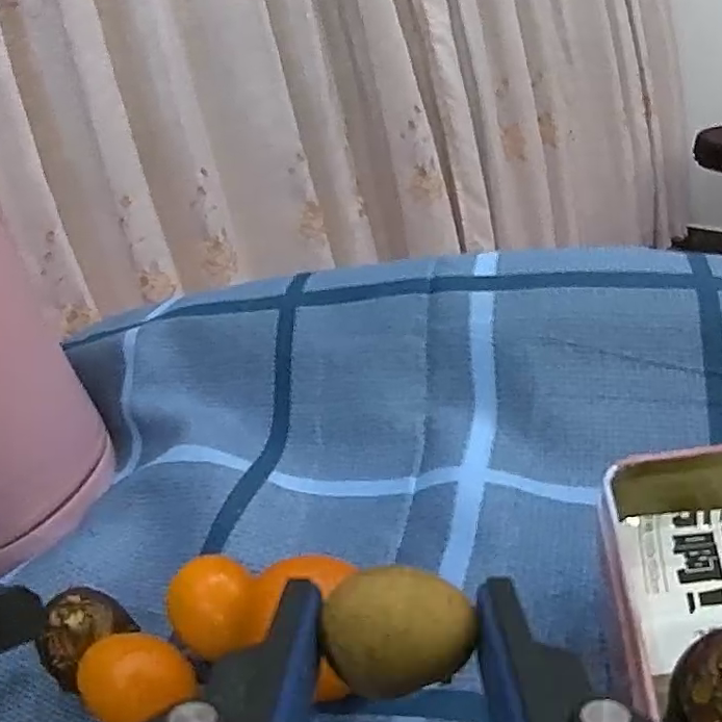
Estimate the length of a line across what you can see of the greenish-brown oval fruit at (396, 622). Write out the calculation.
True size ≈ 2.3 cm
Opposite edges: (377, 567), (418, 687)
Size in the image = sqrt((418 - 377)^2 + (687 - 567)^2) = 127 px
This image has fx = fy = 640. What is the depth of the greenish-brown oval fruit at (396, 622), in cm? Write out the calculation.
Distance = focal length * true size / size in the image = 640 * 2.3 / 127 = 11.6 cm
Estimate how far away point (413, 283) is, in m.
0.311
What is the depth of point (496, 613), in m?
0.108
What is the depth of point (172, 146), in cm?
97.5
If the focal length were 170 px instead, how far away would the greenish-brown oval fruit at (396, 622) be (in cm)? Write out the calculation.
Distance = focal length * true size / size in the image = 170 * 2.3 / 127 = 3.1 cm
